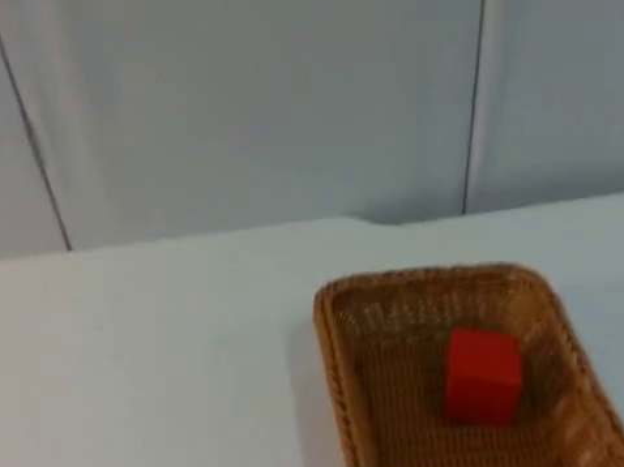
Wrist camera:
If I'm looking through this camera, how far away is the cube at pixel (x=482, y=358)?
22.1 in.

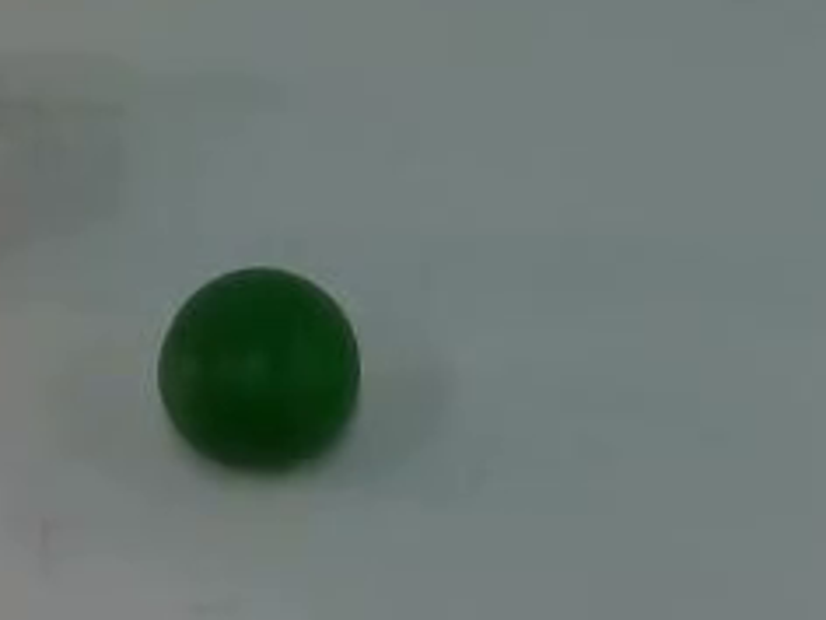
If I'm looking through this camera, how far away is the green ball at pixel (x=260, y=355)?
17.7 in.

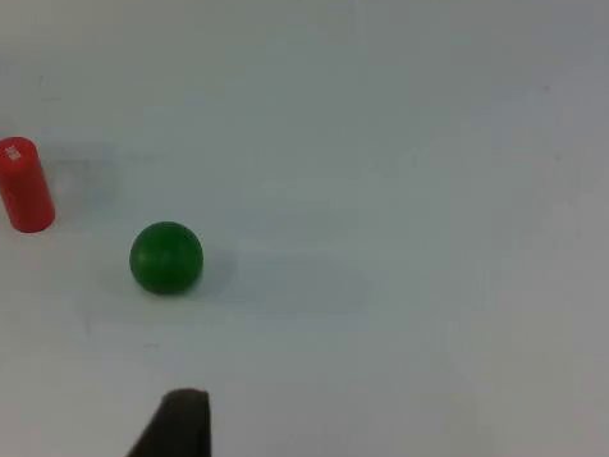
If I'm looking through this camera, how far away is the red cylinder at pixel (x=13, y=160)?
18.2 in.

